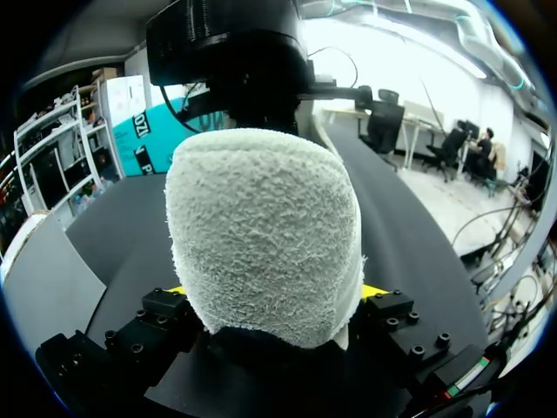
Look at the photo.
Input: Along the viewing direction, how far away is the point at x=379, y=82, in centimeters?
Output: About 213 cm from the camera.
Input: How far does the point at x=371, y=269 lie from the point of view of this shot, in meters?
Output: 0.14 m from the camera.
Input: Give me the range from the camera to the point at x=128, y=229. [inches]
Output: 8 in from the camera.
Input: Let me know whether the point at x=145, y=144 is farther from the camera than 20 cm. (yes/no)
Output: Yes.
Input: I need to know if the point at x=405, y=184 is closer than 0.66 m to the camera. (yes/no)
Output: Yes.
